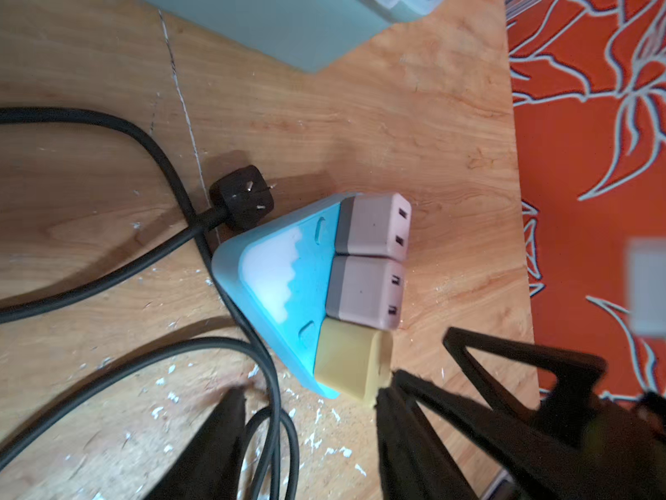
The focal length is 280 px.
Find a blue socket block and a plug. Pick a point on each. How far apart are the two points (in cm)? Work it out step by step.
Blue socket block: pixel (270, 266), depth ≈ 16.8 cm
Plug: pixel (365, 287), depth ≈ 18.2 cm
Difference across the image ≈ 6.1 cm
Depth difference = 18.2 - 16.8 = 1.4 cm
Total distance = √(difference across the image² + depth difference²) = √(6.1² + 1.4²) = 6.3 cm
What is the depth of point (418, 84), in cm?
33.4
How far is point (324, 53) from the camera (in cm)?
20.8
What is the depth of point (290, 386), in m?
0.225
